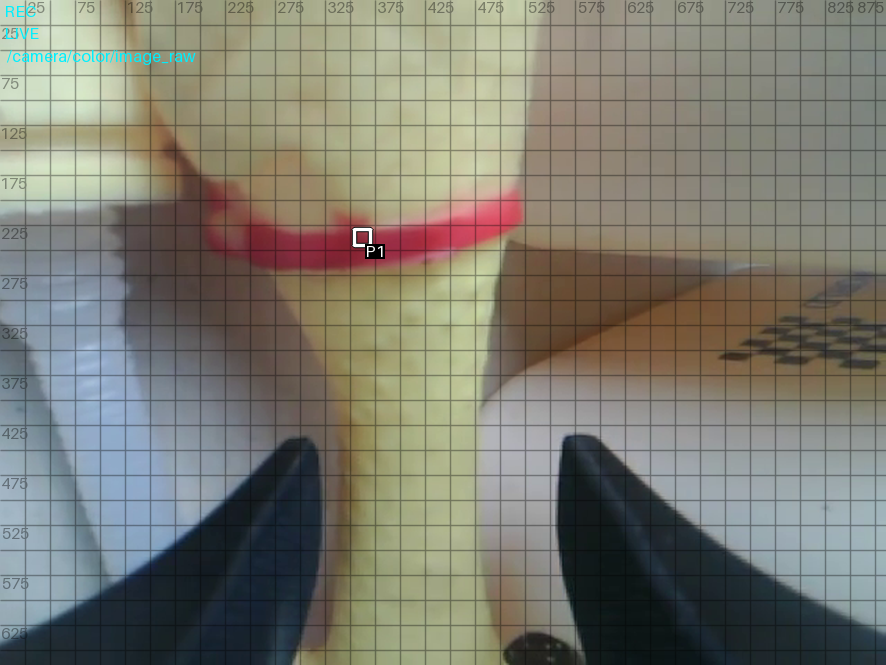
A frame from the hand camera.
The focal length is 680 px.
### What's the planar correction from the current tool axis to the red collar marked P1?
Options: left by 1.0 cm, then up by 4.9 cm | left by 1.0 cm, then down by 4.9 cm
left by 1.0 cm, then up by 4.9 cm

